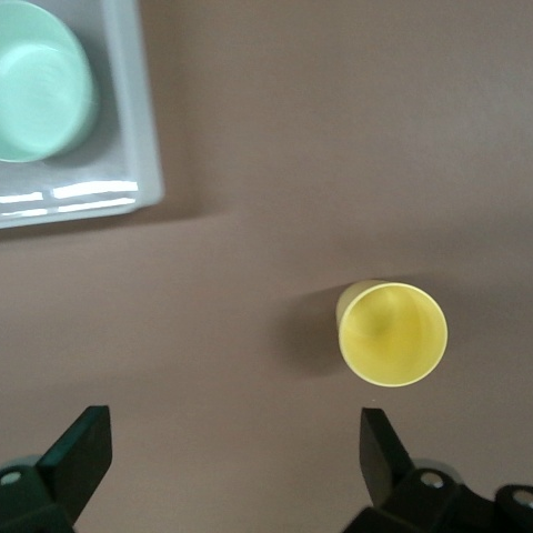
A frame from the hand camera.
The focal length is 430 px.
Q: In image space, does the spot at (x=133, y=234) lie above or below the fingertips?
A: above
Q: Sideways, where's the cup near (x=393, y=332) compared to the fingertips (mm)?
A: 124 mm to the right
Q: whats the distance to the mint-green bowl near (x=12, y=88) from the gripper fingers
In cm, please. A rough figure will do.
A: 37 cm
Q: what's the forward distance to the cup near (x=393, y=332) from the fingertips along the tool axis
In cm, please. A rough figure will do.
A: 21 cm
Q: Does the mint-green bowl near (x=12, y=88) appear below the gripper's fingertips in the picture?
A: no
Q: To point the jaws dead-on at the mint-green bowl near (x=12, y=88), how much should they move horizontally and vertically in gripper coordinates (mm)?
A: 206 mm to the left, 202 mm up
